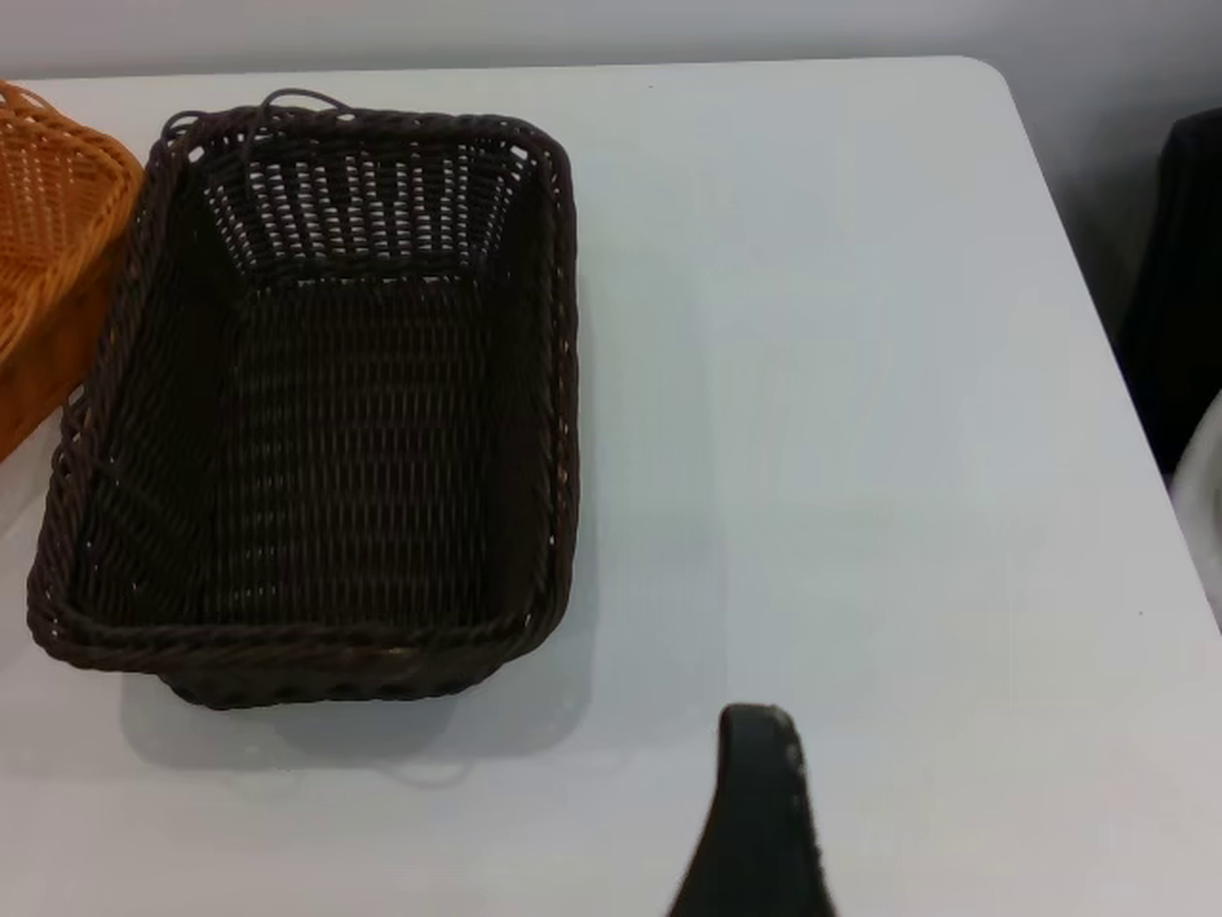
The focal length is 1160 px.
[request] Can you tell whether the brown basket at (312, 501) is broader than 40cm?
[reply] no
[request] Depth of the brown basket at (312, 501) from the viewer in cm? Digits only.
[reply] 54.5
